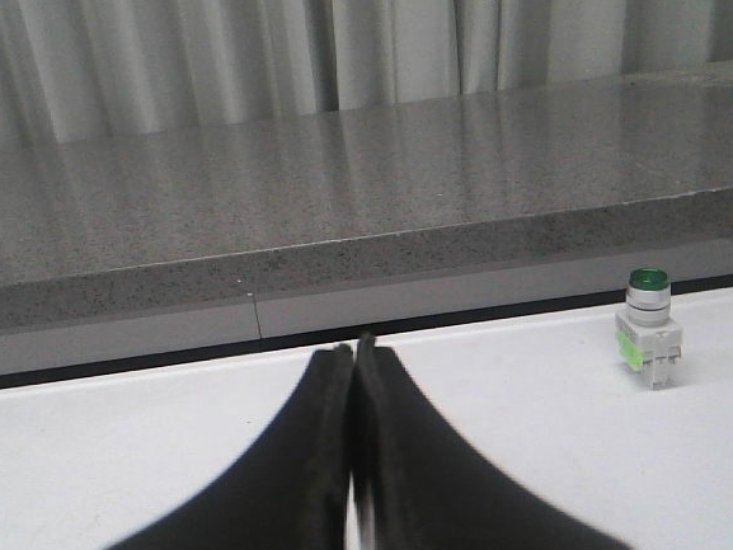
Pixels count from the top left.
How far does the camera sit from the point at (59, 443) in millimeters?
=> 464 millimetres
distance the point at (369, 198) and the point at (155, 255)
Give it in millimeters.
=> 205 millimetres
Which sits closer to the camera, the point at (155, 255) or the point at (131, 5), in this frame?
=> the point at (155, 255)
How far away does the point at (196, 371) sit from the point where this was shot in millimeters?
=> 535 millimetres
How far does the camera sit from the point at (541, 374) in millimeters?
=> 476 millimetres
Estimate how far from the lens the point at (534, 252) is. Give it in millimeters.
=> 527 millimetres
Estimate depth: the point at (369, 198). Give it in millimeters.
=> 602 millimetres
